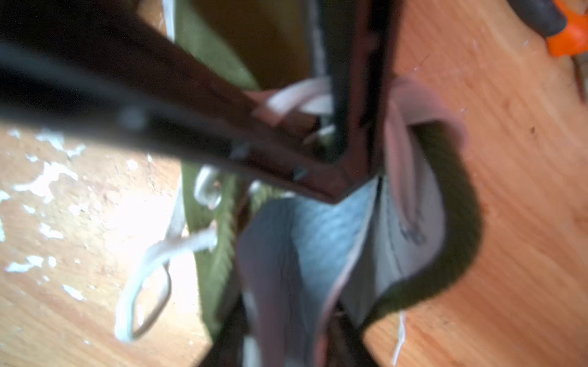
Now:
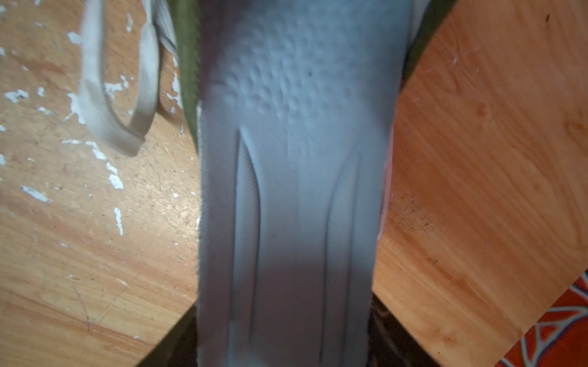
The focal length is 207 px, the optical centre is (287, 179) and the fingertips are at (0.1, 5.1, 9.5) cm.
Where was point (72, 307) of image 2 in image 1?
out of view
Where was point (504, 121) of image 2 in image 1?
[511, 219]
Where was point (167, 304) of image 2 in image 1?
out of view
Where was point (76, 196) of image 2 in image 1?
[108, 294]
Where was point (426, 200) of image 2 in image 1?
[442, 298]
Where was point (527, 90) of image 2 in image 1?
[528, 190]
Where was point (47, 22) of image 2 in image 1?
[113, 154]
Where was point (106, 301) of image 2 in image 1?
out of view
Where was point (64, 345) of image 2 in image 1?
out of view
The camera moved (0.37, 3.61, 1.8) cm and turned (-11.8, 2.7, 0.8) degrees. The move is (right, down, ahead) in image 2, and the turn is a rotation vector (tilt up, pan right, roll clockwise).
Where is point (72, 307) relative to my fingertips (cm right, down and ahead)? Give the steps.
In image 1: out of view, so can't triangulate
Estimated depth ≈ 14.8 cm
Right of the camera ≈ -15.5 cm
Down from the camera ≈ 8.6 cm
From the fingertips = (right, down, depth) - fingertips = (-15.5, 8.6, 14.8) - (0.1, 5.1, 9.5) = (-15.6, 3.5, 5.3) cm
Is that point where the fingertips would close? no
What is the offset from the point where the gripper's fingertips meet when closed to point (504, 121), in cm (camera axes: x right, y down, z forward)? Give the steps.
In image 1: (511, 219)
Lens distortion: small, but non-square pixels can throw off triangulation
Estimated depth ≈ 17.2 cm
Right of the camera ≈ 18.1 cm
Down from the camera ≈ -4.5 cm
From the fingertips = (right, down, depth) - fingertips = (18.1, -4.5, 17.2) - (0.1, 5.1, 9.5) = (18.0, -9.6, 7.7) cm
Is that point where the fingertips would close? no
